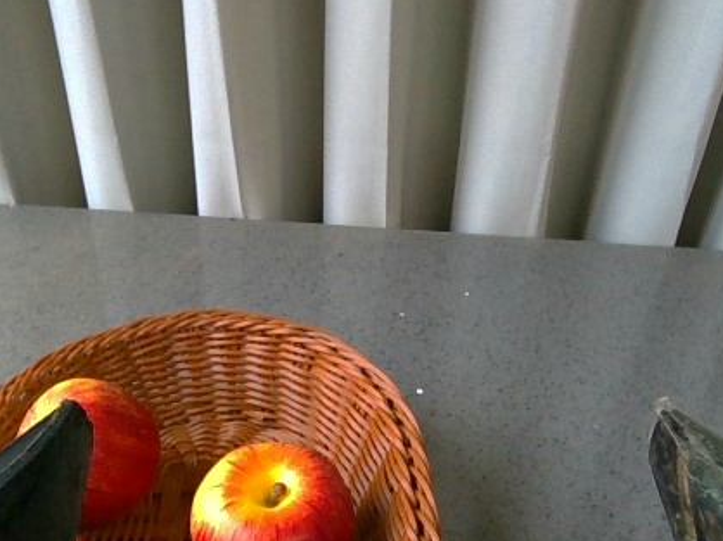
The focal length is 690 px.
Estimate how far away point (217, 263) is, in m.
0.637
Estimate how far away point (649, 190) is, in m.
0.631
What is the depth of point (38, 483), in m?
0.083
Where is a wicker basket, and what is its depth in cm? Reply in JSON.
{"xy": [227, 379], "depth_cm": 43.3}
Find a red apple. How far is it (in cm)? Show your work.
Location: (274, 517)
Edges: (191, 526), (353, 526)
Size in the image = 353 - 191 = 162 px
Physical size: about 7.0 cm
Depth = focal length * physical size / size in the image = 690 * 7.0 / 162 = 29.8 cm
